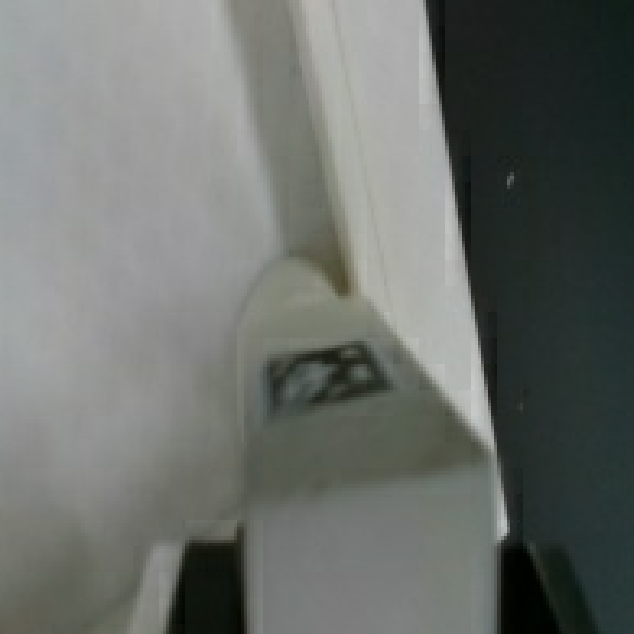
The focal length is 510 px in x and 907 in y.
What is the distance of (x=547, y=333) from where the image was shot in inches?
6.71

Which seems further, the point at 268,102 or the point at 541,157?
the point at 541,157

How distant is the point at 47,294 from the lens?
0.138m

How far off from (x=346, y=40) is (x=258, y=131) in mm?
34

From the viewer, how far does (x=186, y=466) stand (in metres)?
0.151

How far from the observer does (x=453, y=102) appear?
154 mm

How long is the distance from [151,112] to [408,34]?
6.7 cm

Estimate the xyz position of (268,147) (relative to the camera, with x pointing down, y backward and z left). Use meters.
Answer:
(-0.026, -0.142, 0.014)

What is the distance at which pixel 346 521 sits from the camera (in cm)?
6.4

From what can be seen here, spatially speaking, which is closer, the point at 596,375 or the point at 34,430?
the point at 34,430

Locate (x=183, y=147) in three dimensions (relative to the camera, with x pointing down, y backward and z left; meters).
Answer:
(-0.026, -0.139, 0.036)

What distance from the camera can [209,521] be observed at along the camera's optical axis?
0.155 m

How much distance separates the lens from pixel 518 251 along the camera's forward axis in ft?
0.540

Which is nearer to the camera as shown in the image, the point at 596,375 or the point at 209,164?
the point at 209,164

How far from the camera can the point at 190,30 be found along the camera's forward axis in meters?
0.135

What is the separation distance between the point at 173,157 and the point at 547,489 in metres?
0.139

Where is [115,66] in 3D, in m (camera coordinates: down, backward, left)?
(-0.036, -0.133, 0.052)

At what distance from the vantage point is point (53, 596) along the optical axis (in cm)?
15.0

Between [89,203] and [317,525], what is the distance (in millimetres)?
100

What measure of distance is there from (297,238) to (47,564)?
89 mm
